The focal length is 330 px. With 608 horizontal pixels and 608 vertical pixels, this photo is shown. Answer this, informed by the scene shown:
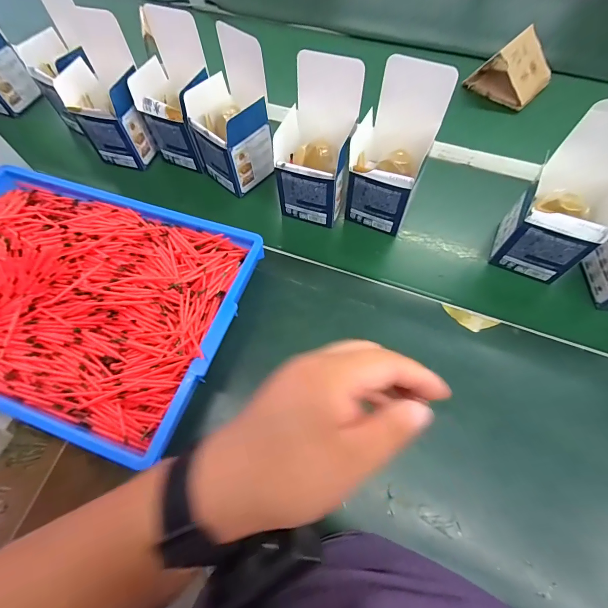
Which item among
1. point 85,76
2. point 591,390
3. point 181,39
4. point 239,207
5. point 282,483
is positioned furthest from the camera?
point 239,207

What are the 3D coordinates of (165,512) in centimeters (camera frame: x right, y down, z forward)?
(-7.1, 10.7, 17.2)

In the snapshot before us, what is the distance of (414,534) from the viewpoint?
12.63 inches

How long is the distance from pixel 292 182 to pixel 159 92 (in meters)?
0.266

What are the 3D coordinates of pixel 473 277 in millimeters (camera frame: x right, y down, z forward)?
(225, -35, 444)

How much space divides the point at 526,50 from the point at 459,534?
27.77 inches

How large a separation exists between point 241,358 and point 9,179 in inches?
17.57

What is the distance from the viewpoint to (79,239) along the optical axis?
44.1 cm

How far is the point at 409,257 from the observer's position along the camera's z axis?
472 millimetres

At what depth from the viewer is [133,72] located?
0.482 m

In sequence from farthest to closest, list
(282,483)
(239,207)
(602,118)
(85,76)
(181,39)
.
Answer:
(239,207) > (85,76) > (181,39) > (602,118) > (282,483)

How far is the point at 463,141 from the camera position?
2.828 ft

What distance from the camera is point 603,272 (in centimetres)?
40.9

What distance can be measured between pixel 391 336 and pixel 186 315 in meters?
0.250

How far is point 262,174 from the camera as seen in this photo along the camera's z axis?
523 mm

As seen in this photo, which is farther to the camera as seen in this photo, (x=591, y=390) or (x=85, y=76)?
(x=85, y=76)

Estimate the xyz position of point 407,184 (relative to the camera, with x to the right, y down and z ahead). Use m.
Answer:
(0.124, -0.144, 0.401)

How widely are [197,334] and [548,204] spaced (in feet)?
1.426

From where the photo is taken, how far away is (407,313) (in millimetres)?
420

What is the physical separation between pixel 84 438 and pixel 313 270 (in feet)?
1.036

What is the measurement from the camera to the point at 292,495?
0.168 metres

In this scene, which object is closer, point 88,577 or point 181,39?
point 88,577
